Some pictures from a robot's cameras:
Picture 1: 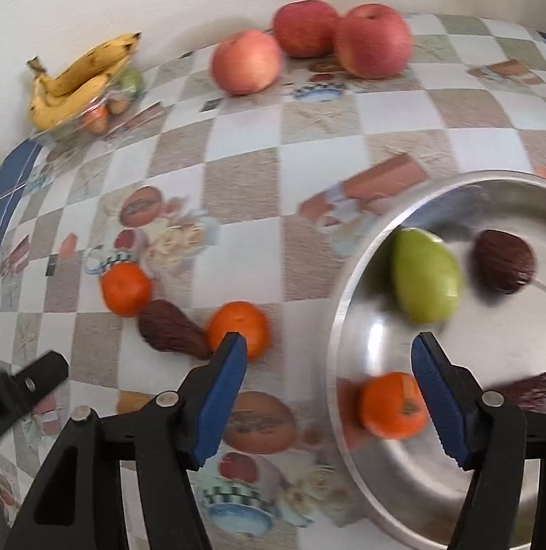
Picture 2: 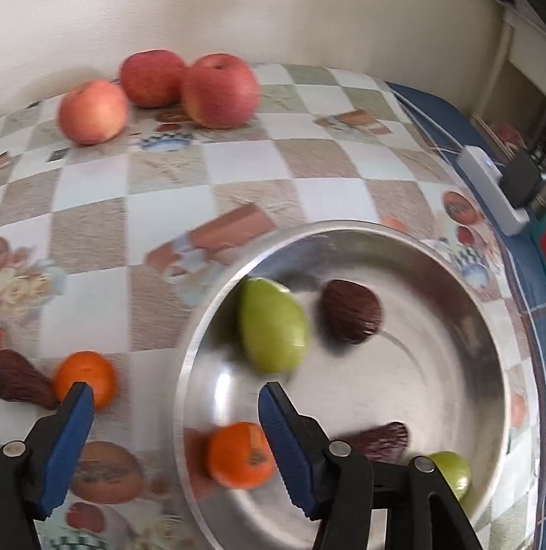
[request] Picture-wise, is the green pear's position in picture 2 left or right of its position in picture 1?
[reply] left
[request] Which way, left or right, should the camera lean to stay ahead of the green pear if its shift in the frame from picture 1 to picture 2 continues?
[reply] left
